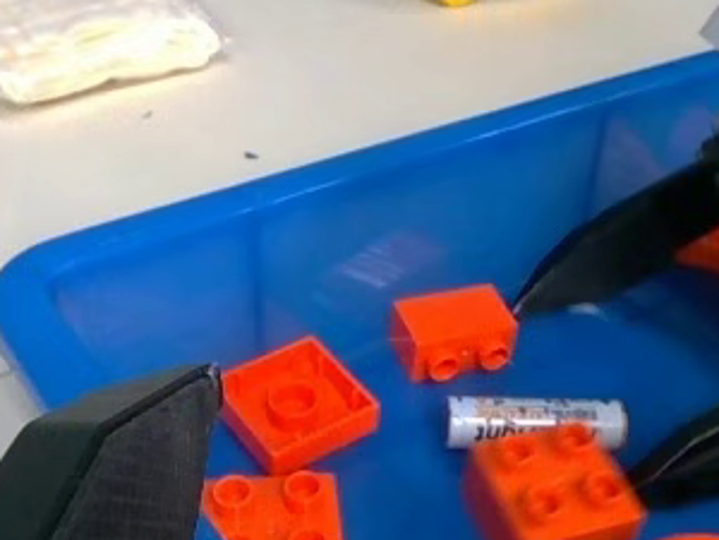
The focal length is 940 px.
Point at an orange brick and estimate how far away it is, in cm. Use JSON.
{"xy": [550, 493], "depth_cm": 20.6}
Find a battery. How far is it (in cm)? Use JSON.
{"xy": [530, 418], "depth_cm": 23.1}
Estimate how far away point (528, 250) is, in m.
0.284
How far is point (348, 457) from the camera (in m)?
0.231
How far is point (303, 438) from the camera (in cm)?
22.1
